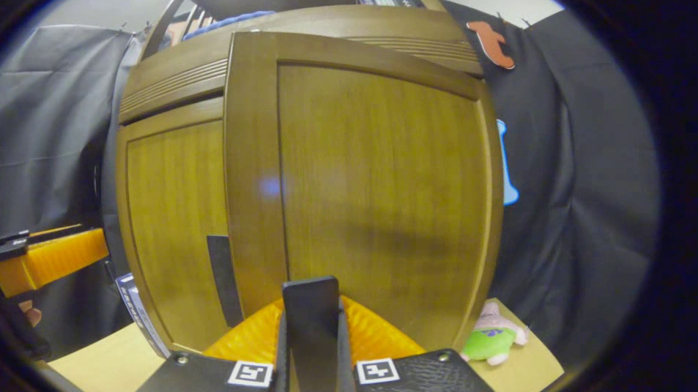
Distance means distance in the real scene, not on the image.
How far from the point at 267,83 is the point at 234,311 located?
282 mm

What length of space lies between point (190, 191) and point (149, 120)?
0.16 meters

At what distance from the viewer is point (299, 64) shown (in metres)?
0.14

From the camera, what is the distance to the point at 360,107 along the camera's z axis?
0.535ft

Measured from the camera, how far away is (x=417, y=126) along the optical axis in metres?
0.19

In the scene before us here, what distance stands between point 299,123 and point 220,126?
0.532 feet

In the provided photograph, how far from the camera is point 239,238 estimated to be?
0.441ft

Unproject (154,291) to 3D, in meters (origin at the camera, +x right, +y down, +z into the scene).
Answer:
(-0.330, 0.191, 0.272)

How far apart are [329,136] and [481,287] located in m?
0.29

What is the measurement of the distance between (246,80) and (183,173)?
0.20 meters

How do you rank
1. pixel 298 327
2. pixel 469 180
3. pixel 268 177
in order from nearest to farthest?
pixel 298 327
pixel 268 177
pixel 469 180

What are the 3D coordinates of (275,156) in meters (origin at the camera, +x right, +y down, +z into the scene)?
(-0.046, -0.029, 0.143)

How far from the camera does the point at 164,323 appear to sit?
0.28 meters

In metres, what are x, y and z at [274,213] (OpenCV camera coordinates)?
(-0.048, 0.013, 0.145)

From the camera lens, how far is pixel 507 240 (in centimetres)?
65.3

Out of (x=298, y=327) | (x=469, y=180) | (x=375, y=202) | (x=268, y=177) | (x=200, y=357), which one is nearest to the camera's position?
(x=200, y=357)

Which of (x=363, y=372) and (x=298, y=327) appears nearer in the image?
(x=363, y=372)

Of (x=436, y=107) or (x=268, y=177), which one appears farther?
(x=436, y=107)

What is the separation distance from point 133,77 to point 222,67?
0.23 m

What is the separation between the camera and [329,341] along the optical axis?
11.2cm

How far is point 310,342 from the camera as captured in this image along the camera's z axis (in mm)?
108

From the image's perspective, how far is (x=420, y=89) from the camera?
183mm

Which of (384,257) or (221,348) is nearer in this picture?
(221,348)
